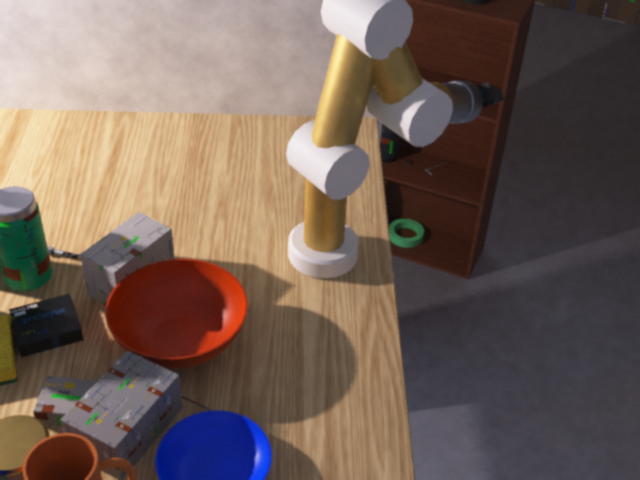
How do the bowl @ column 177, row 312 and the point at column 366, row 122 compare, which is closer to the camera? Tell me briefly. Going with the bowl @ column 177, row 312.
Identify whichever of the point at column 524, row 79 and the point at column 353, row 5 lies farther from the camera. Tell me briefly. Looks like the point at column 524, row 79.
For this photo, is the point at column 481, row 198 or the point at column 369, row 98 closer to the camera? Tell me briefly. The point at column 369, row 98, by the look of it.
